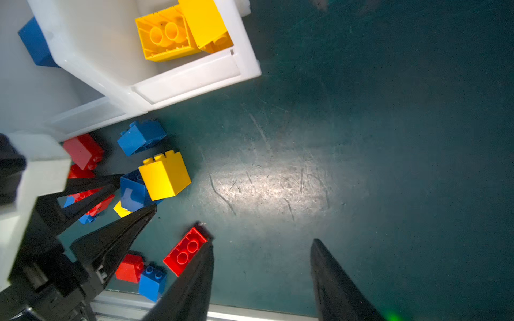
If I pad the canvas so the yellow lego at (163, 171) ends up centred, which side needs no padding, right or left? right
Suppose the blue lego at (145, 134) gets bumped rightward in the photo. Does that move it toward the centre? yes
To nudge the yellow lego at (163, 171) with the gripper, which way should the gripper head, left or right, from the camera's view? left
